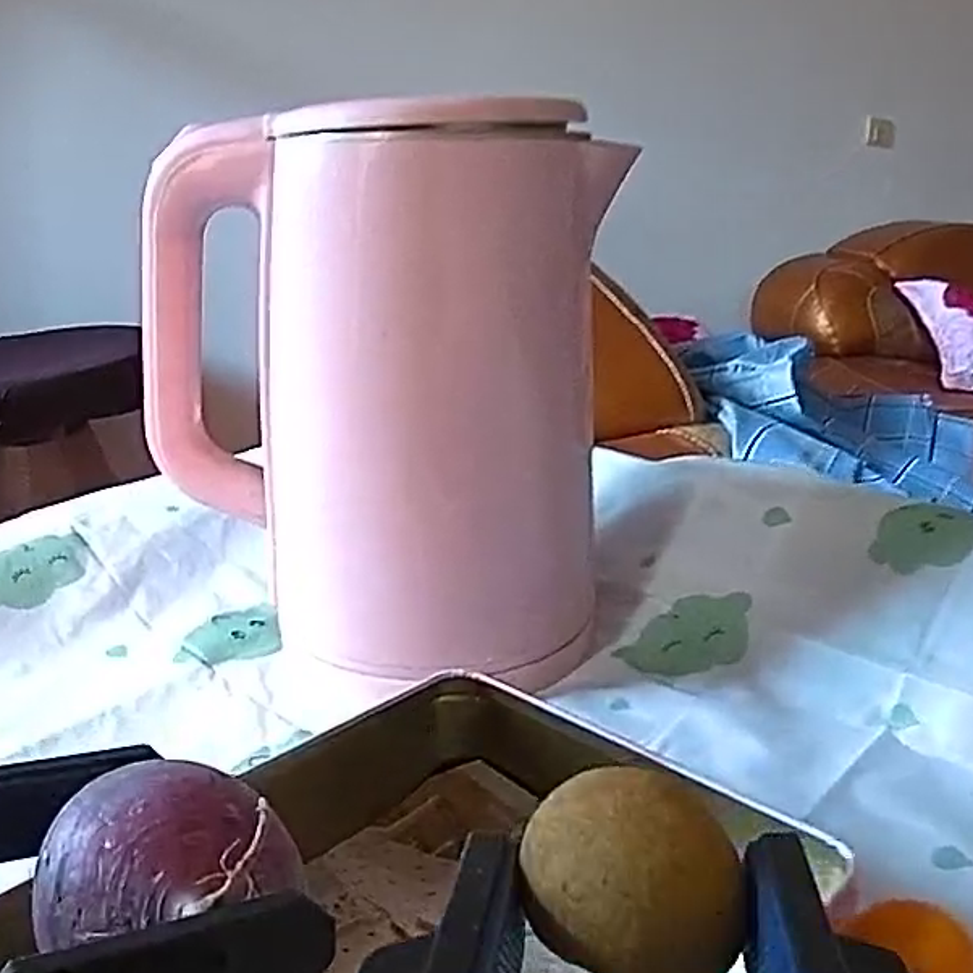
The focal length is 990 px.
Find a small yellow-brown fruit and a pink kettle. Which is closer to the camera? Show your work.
Small yellow-brown fruit: pixel (626, 854), depth ≈ 10.8 cm
Pink kettle: pixel (419, 482), depth ≈ 35.4 cm
Compare the depths: 10.8 < 35.4
Closer: small yellow-brown fruit
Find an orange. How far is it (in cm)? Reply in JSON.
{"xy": [939, 957], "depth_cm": 23.7}
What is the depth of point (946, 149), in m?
2.754
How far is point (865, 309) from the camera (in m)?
2.446
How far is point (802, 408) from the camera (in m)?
1.411
